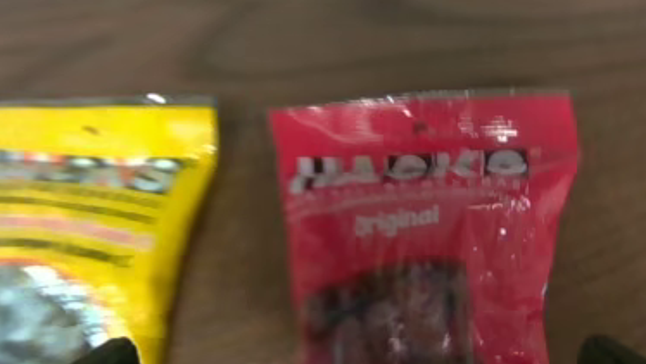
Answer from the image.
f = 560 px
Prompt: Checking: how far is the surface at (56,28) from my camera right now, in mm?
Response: 284 mm

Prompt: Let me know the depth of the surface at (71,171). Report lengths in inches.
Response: 8.6 in

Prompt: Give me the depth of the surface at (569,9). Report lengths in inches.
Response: 10.2 in

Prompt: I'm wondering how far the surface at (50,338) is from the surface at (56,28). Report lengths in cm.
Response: 16.5 cm

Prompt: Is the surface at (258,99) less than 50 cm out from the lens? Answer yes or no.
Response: yes

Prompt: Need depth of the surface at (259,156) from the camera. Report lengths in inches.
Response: 9.6 in

